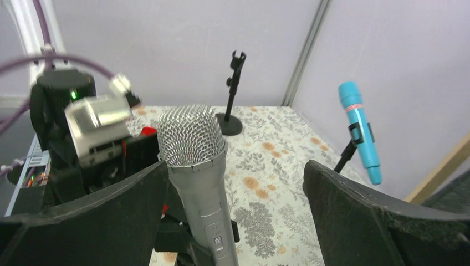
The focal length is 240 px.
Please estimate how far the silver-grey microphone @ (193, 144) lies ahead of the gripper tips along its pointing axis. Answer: about 0.011m
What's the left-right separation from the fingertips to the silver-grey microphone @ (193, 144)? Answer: 0.027m left
